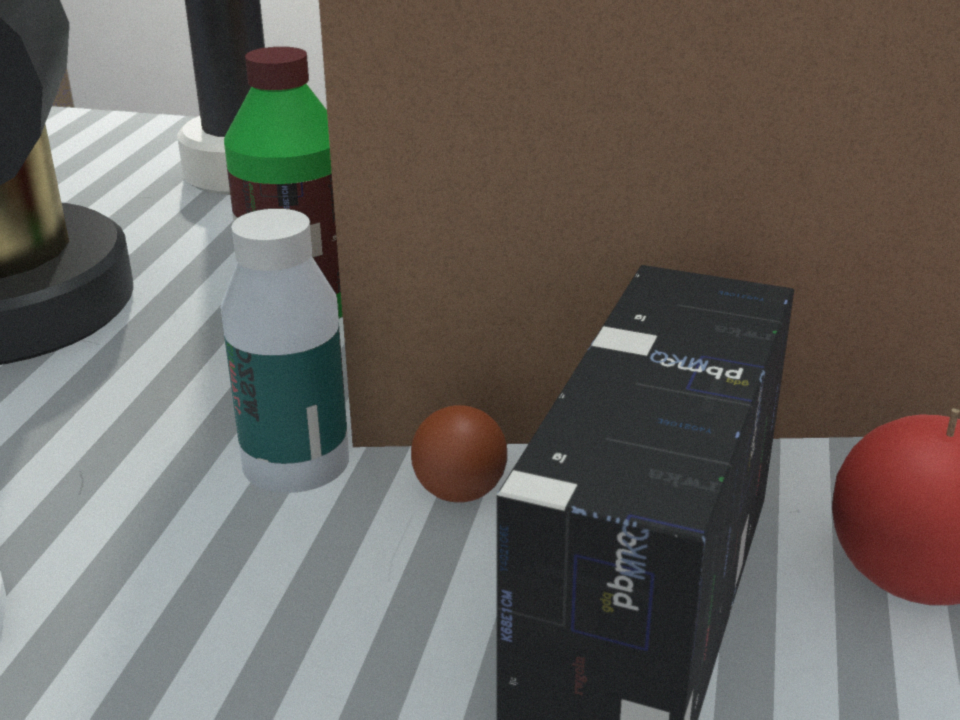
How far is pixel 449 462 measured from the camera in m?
0.46

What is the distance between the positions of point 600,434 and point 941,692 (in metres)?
0.15

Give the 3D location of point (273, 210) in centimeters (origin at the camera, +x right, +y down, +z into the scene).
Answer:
(-8.2, -6.0, 46.8)

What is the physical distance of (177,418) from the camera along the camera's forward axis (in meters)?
0.54

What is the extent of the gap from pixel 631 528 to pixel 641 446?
37 mm

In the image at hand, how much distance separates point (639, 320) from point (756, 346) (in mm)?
42

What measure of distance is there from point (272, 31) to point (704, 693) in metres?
2.20

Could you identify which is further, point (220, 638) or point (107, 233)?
point (107, 233)

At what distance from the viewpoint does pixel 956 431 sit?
0.41 metres

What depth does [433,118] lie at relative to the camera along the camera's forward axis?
1.466ft

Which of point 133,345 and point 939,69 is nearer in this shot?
point 939,69

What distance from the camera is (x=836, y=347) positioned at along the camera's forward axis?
50.2 centimetres

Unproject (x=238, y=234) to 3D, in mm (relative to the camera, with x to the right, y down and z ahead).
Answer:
(-92, -48, 448)

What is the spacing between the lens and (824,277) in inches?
19.10

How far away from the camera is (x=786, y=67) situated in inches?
17.33

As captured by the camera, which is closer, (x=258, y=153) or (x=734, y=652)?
(x=734, y=652)

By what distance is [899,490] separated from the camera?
0.40 metres

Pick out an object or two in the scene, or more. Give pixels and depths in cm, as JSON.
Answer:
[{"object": "ball", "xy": [459, 454], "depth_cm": 46.2}]
